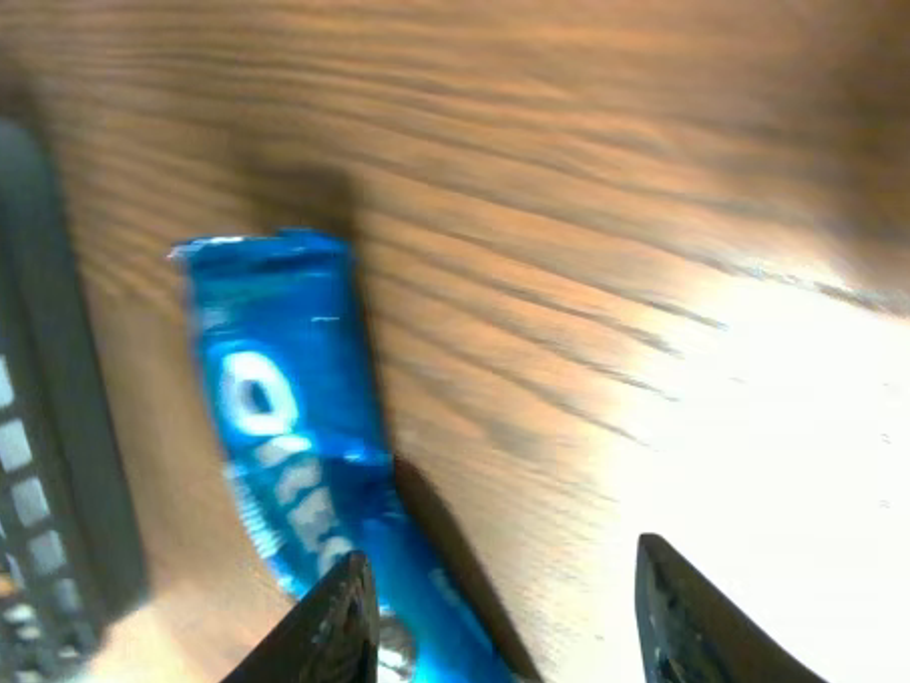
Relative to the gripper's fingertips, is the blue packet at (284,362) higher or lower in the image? higher
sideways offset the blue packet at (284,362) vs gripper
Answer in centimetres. left 6.1 centimeters
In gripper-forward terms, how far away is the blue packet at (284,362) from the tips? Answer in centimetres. about 10.4 centimeters
